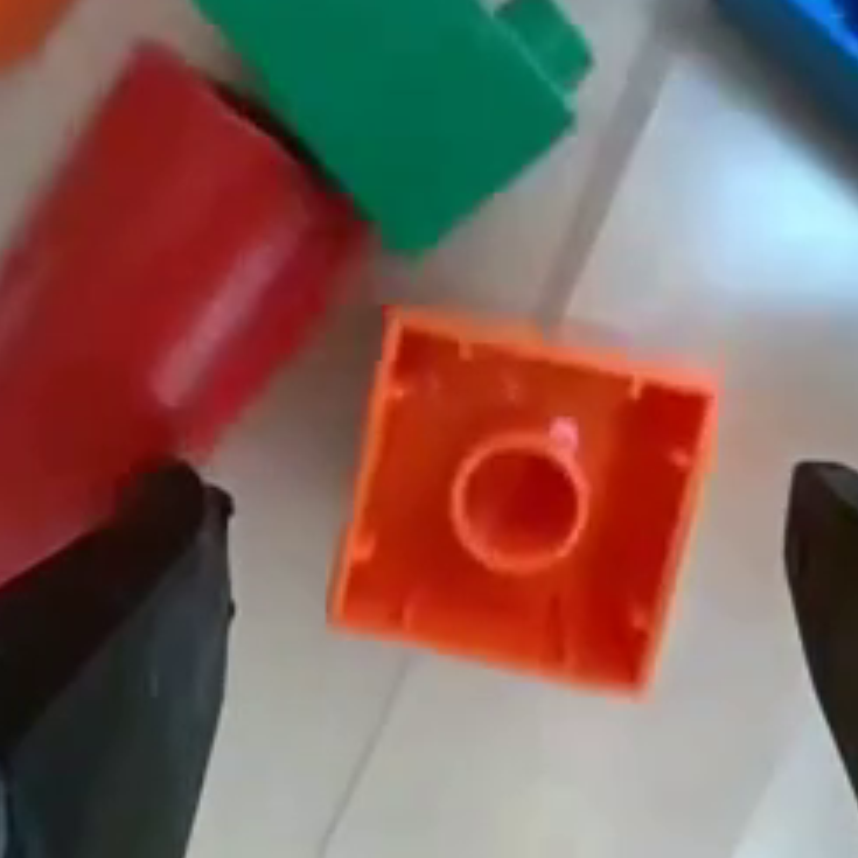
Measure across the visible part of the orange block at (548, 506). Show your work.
Physical size: about 3.1 cm
Edges: (362, 460), (685, 540)
Apparent size = sqrt((685 - 362)^2 + (540 - 460)^2) = 333 px
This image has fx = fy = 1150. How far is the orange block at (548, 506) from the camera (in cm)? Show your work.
Depth = focal length * physical size / apparent size = 1150 * 3.1 / 333 = 10.7 cm
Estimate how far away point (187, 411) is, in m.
0.107
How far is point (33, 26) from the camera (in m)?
0.122
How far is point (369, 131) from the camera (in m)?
0.096
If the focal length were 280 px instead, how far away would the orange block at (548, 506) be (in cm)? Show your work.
Depth = focal length * physical size / apparent size = 280 * 3.1 / 333 = 2.6 cm
